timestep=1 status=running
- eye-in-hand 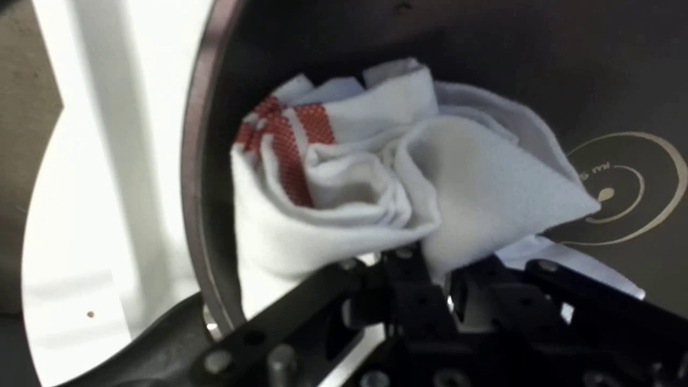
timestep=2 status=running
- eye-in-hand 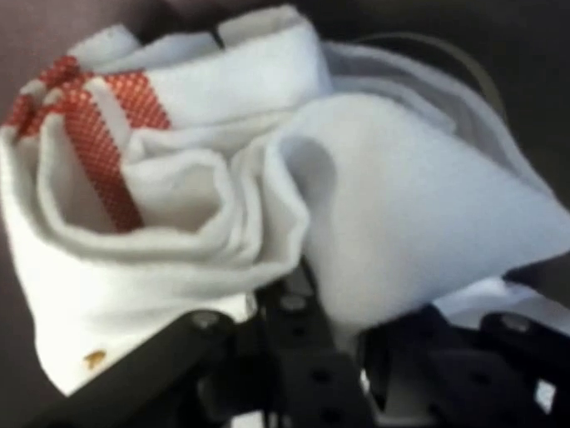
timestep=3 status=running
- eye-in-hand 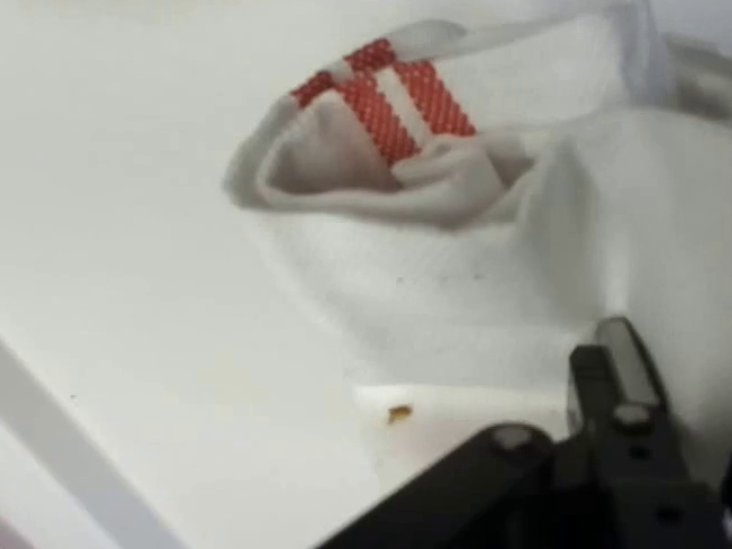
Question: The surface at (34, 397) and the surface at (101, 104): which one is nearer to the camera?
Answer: surface at (101, 104)

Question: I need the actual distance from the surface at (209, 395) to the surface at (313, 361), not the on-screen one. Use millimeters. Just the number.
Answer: 60

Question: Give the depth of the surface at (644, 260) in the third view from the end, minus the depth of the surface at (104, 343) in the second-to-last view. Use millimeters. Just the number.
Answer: 49

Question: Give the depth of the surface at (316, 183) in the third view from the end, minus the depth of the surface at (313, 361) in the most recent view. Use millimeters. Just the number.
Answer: -195

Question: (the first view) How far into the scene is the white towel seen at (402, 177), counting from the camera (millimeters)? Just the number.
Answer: 139

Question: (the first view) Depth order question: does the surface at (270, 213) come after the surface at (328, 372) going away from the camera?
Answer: Yes

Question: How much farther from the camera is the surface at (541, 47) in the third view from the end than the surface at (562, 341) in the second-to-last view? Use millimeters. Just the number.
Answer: 23

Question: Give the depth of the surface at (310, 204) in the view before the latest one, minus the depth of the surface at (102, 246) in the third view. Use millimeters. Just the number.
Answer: -210

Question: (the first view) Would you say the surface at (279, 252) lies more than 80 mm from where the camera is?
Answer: Yes

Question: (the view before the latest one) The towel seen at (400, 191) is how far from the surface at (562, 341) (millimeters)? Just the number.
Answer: 42

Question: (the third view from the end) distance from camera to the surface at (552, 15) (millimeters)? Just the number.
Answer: 142

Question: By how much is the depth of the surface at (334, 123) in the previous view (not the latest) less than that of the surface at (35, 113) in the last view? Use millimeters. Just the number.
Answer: 190

